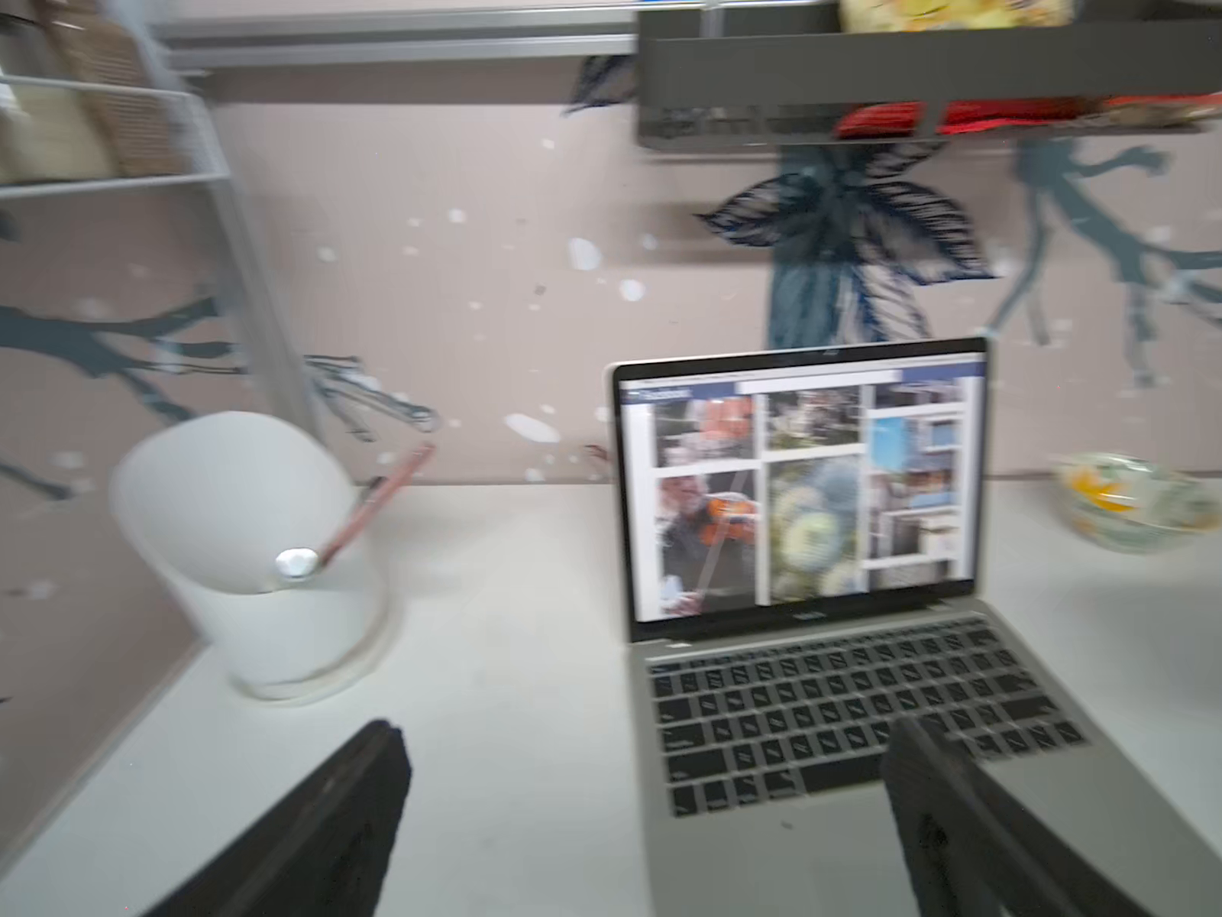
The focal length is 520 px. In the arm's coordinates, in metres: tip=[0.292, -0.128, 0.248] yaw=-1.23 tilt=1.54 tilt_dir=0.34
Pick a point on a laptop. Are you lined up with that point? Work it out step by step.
Laptop: at (796, 857)
Going straight down, the gripper lands: below the picture
Error right in the picture ≈ 0.081 m
Error up in the picture ≈ 0.091 m
Picture right, in the arm's axes = (cos(yaw), sin(yaw)) = (cos(-1.23), sin(-1.23)) = (0.334, -0.942)
Picture up, in the arm's axes = (-sin(yaw), cos(yaw)) = (0.942, 0.334)
Move = error right · picture right + error up · picture up = 0.081 · (0.334, -0.942) + 0.091 · (0.942, 0.334) = (0.113, -0.046) m
New position = tip + move = (0.292, -0.128) + (0.113, -0.046) = (0.405, -0.174) m
Length of the move = √(0.113² + (-0.046)²) = 0.122 m
Lined up (within 0.02 m)? 0.122 ≥ 0.02, so no
